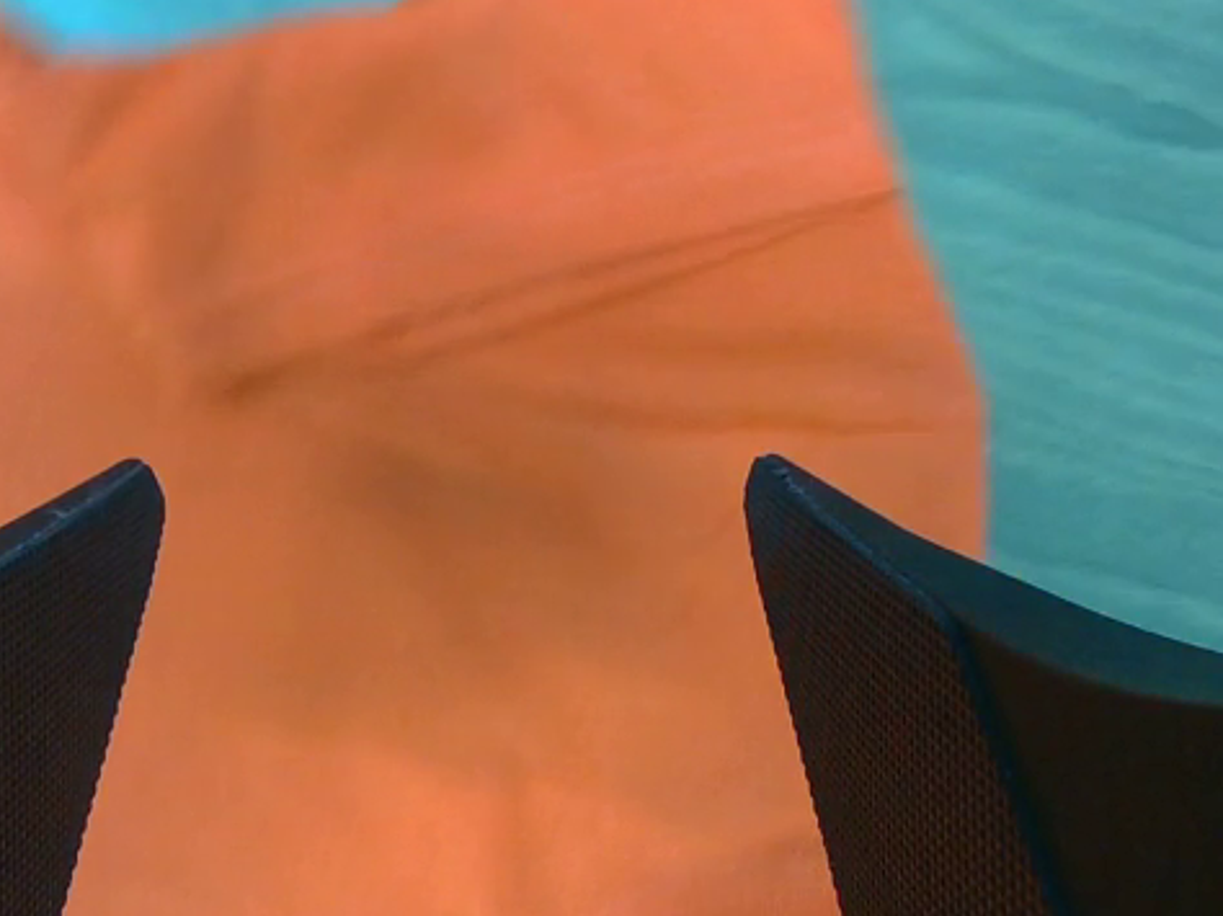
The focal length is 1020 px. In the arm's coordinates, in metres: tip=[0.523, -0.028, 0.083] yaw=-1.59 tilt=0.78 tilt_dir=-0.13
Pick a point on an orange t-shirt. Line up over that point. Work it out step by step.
Orange t-shirt: pixel (455, 285)
Where the gripper would land: (423, 413)
Offset right in the image: about 0.006 m
Offset up in the image: about 0.027 m
Image right, in the arm's axes = (cos(yaw), sin(yaw)) = (cos(-1.59), sin(-1.59)) = (-0.019, -1.000)
Image up, in the arm's axes = (-sin(yaw), cos(yaw)) = (1.000, -0.019)
Move = offset right * image right + offset up * image up = 0.006 * (-0.019, -1.000) + 0.027 * (1.000, -0.019) = (0.027, -0.007) m
Target = tip + move = (0.523, -0.028) + (0.027, -0.007) = (0.550, -0.035) m
Distance to move = sqrt(0.027^2 + (-0.007)^2) = 0.028 m
Lined up before the move (within 0.02 m)? 0.028 >= 0.02, so no
